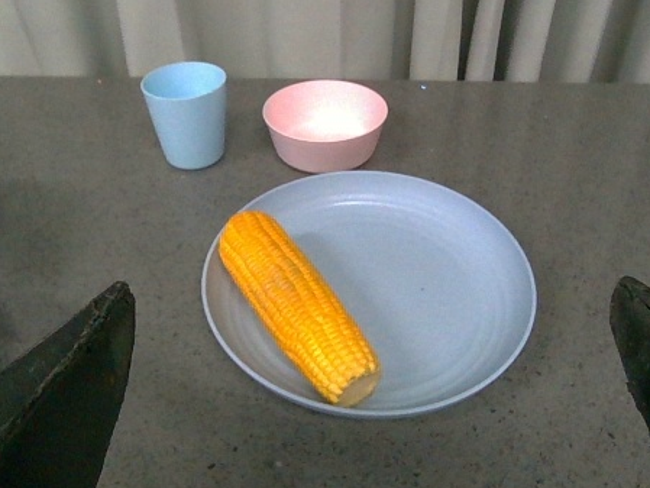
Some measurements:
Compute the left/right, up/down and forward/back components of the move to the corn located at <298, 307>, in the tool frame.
2.3 cm left, 17.4 cm down and 17.8 cm forward

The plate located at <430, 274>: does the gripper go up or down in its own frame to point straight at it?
Down

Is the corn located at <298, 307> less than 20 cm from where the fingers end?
No

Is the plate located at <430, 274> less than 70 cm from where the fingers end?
Yes

